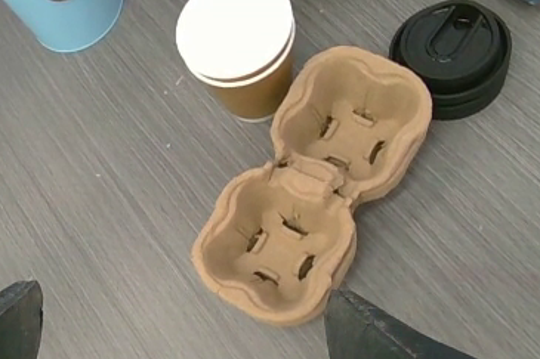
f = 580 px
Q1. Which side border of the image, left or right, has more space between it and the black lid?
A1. left

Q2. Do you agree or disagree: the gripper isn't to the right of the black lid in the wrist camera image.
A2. agree

